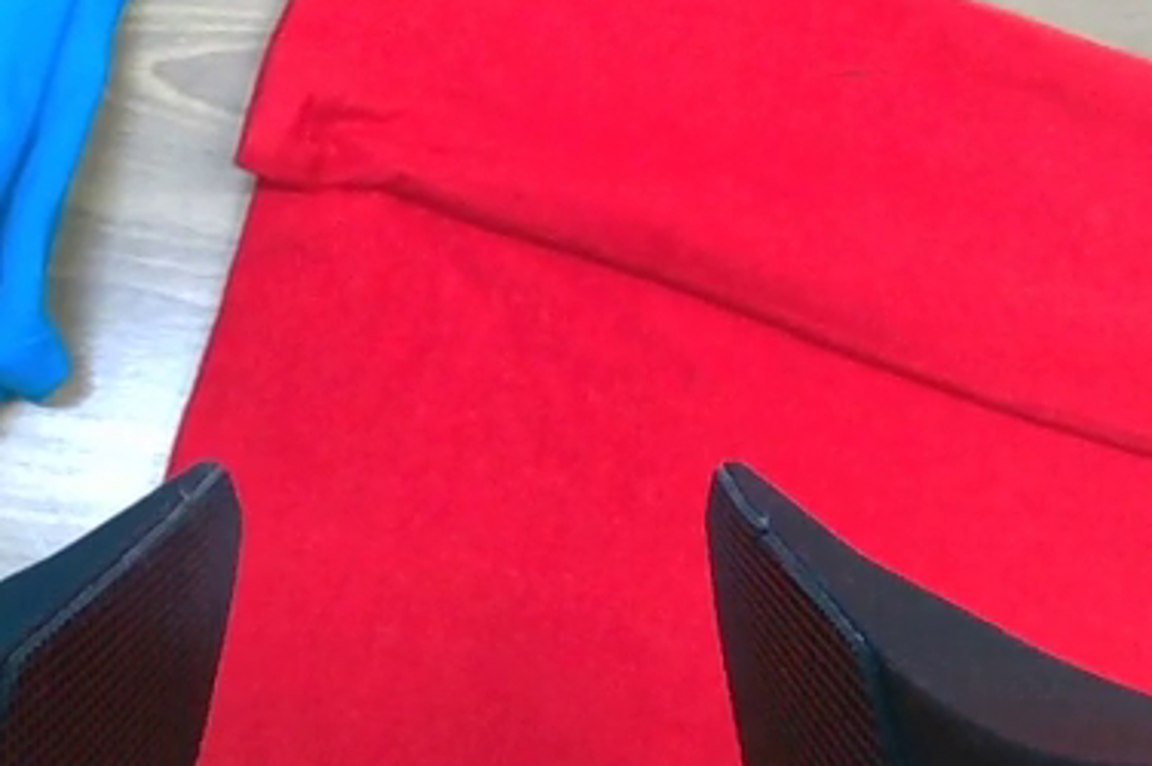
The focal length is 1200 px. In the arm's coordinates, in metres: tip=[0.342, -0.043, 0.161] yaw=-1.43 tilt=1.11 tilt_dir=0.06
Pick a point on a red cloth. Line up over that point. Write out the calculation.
Red cloth: pixel (648, 191)
Spot straight below the gripper: (395, 555)
Error right in the image ≈ 0.062 m
Error up in the image ≈ 0.091 m
Image right, in the arm's axes = (cos(yaw), sin(yaw)) = (cos(-1.43), sin(-1.43)) = (0.140, -0.990)
Image up, in the arm's axes = (-sin(yaw), cos(yaw)) = (0.990, 0.140)
Move = error right × image right + error up × image up = 0.062 × (0.140, -0.990) + 0.091 × (0.990, 0.140) = (0.099, -0.049) m
Goal = tip + move = (0.342, -0.043) + (0.099, -0.049) = (0.441, -0.092) m
Distance to move = √(0.099² + (-0.049)²) = 0.110 m
Lined up before moving (within 0.02 m)? 0.110 ≥ 0.02, so no
